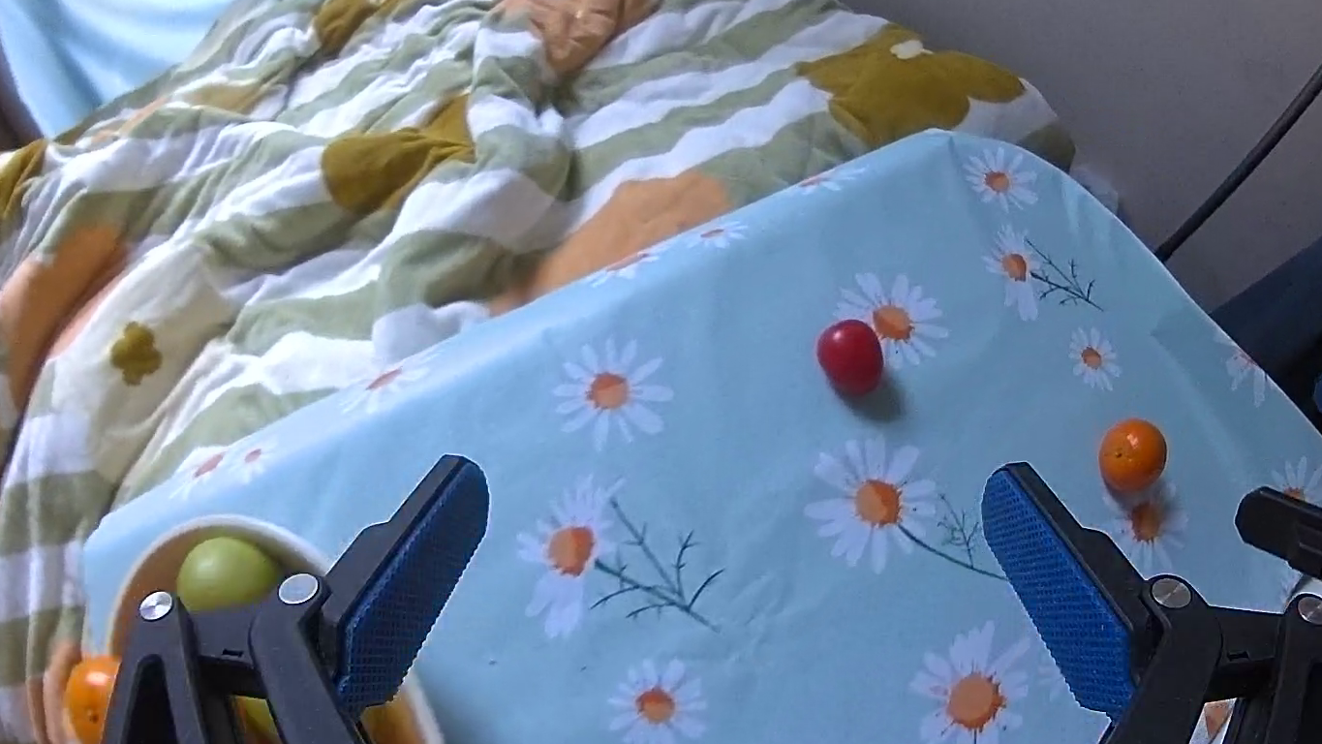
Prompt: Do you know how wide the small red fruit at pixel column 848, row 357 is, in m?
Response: approx. 0.029 m

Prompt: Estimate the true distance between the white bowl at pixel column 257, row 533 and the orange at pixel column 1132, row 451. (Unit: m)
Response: approx. 0.396 m

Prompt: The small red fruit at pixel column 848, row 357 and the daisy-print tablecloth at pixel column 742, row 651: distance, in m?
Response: approx. 0.136 m

